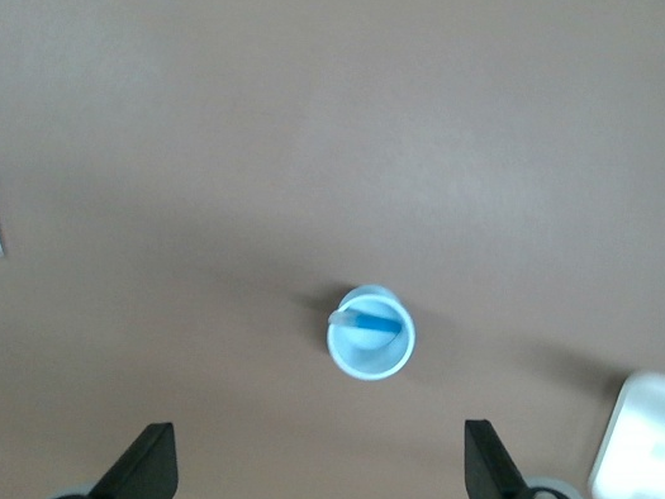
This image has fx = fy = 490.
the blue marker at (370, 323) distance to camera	22.0 in
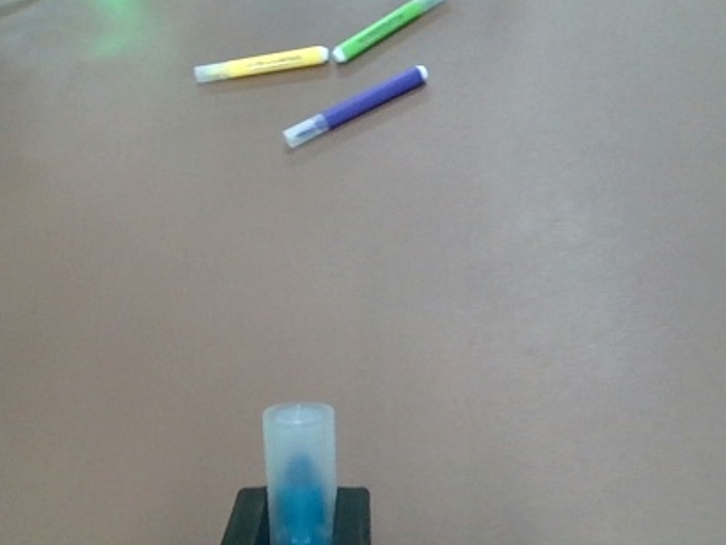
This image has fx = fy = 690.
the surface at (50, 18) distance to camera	33.4 in
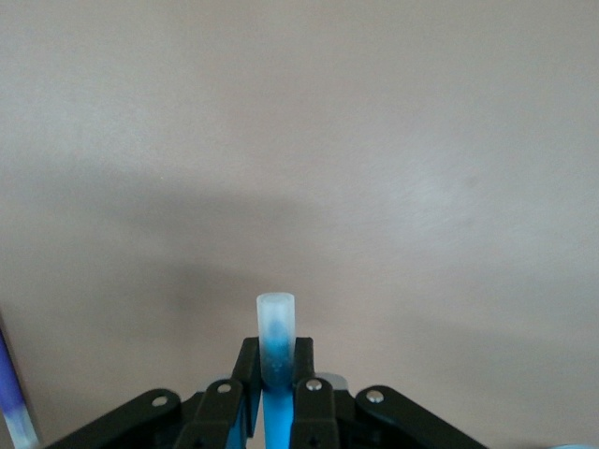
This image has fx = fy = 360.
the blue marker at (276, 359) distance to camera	5.7 in
